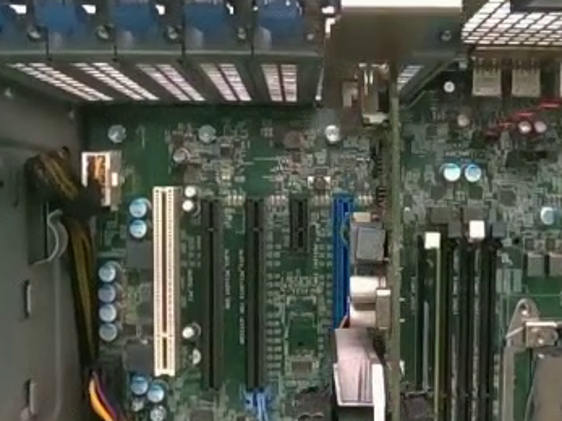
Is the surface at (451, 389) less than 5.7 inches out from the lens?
no
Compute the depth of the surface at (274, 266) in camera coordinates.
The distance from the camera to the surface at (274, 266) is 11.9 inches.
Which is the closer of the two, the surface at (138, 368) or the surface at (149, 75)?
The surface at (138, 368) and the surface at (149, 75) differ in depth, and the closer of them is the surface at (149, 75).
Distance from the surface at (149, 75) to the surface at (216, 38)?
The surface at (216, 38) and the surface at (149, 75) are 1.8 inches apart.
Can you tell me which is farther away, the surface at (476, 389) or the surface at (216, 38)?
Checking the surface at (476, 389) against the surface at (216, 38), the farther from the camera turns out to be the surface at (476, 389).
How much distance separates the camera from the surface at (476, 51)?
Along the camera's viewing axis, the surface at (476, 51) is 10.5 inches out.
